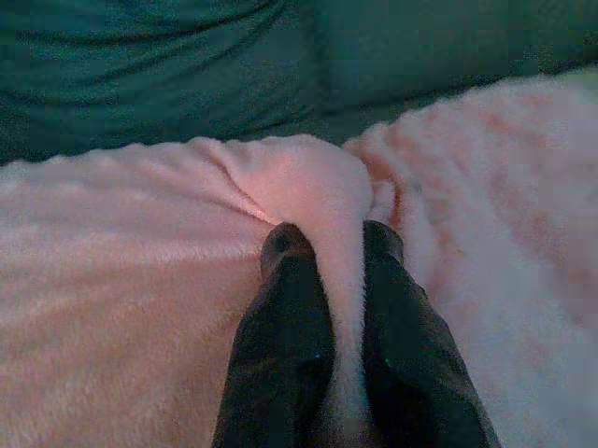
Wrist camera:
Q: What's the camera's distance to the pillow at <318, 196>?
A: About 91 millimeters
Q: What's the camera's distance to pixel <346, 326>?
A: About 63 millimeters
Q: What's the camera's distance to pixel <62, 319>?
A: About 94 millimeters
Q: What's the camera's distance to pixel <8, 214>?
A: About 115 millimeters
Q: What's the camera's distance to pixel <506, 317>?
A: About 92 millimeters
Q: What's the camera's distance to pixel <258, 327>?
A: About 62 millimeters
